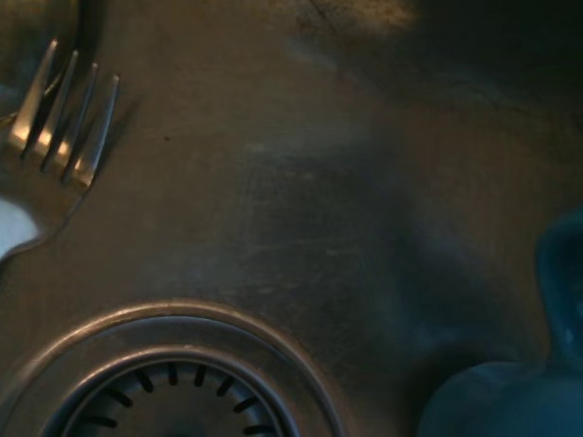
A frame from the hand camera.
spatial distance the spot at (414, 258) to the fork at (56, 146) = 13.1 centimeters
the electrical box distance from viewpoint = Not found
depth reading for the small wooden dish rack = No small wooden dish rack in view
